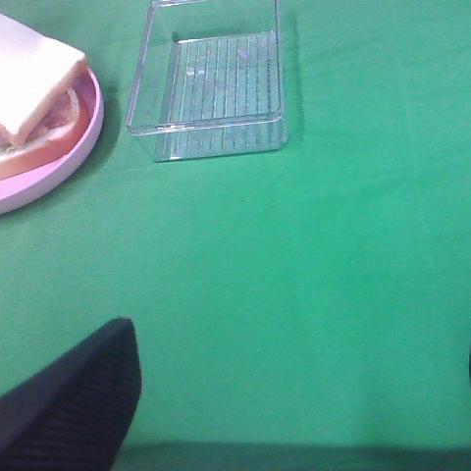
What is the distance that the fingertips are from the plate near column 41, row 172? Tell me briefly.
Something like 40.5 cm.
